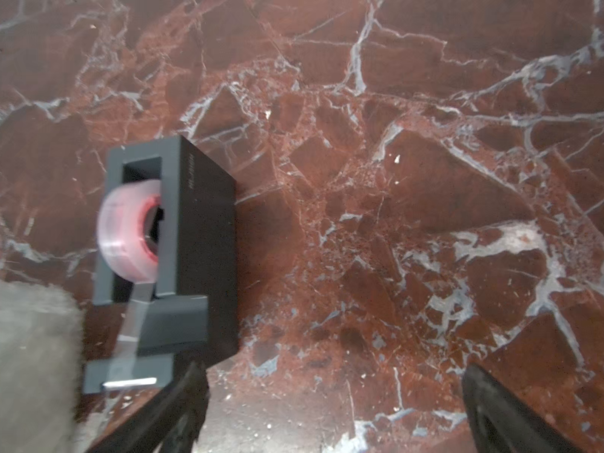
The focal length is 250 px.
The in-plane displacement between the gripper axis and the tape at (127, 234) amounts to nine centimetres left and four centimetres up.
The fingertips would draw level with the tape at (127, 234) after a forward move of four centimetres.
